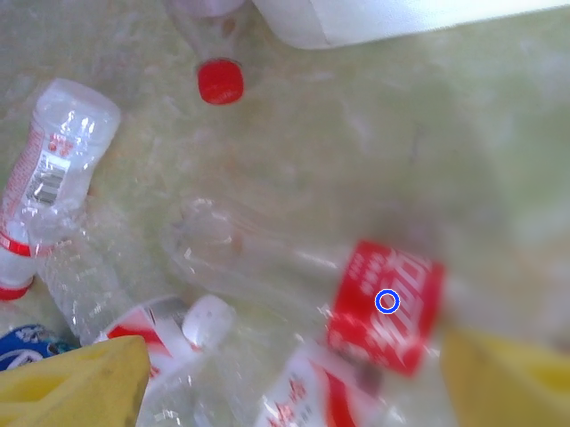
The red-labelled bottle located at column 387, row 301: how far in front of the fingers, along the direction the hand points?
6.1 cm.
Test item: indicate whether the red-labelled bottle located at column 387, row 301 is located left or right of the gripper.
Right.
